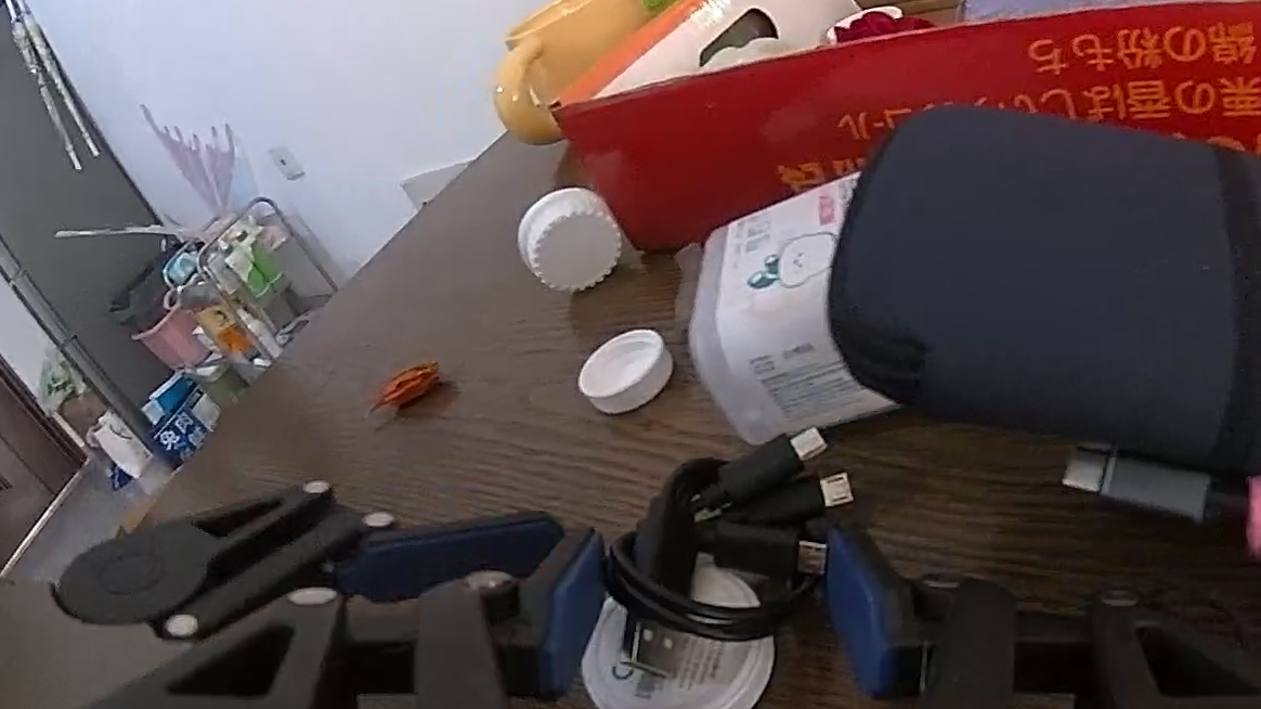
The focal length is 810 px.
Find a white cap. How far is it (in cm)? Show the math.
Position in the image: (571, 236)
Opposite edges: (541, 198), (598, 282)
Span in the image = √((598 - 541)² + (282 - 198)²) = 102 px
Physical span ≈ 4.1 cm
Distance = focal length × physical span / span in the image = 810 × 4.1 / 102 = 32.6 cm
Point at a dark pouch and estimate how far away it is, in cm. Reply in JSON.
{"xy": [1197, 305], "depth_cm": 10.7}
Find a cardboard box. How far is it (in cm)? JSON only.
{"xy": [1257, 75], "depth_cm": 15.1}
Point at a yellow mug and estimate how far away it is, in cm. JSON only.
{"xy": [553, 46], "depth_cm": 47.1}
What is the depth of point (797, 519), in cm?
14.8
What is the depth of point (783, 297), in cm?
18.3
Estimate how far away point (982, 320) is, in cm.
11.6
